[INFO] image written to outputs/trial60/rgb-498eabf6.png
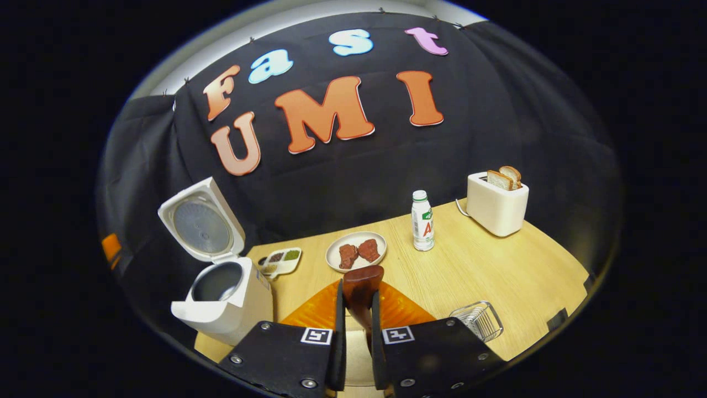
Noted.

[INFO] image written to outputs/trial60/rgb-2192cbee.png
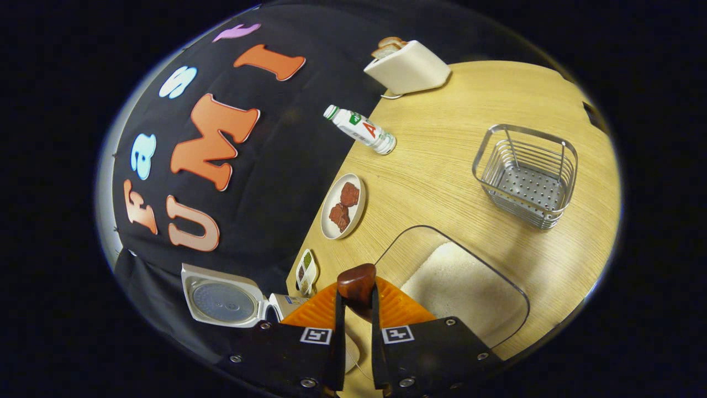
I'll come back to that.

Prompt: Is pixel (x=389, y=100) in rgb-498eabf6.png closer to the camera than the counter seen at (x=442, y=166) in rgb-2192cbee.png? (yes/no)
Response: No

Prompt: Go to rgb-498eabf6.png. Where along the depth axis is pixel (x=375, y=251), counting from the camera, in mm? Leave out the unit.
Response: 529

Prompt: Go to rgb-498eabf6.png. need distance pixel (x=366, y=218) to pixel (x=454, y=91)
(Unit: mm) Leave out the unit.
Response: 801

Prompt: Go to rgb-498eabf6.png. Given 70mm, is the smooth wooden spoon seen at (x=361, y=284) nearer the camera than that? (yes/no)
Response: No

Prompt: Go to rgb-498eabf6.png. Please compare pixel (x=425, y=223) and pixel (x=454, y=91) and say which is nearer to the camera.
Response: pixel (x=425, y=223)

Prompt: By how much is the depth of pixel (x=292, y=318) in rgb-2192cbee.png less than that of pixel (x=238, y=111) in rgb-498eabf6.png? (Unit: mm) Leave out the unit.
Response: 500

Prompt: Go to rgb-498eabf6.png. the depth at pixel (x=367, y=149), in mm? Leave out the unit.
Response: 680

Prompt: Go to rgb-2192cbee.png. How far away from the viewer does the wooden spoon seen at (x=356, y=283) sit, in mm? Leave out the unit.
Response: 105

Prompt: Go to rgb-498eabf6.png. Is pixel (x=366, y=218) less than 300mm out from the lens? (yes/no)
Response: No

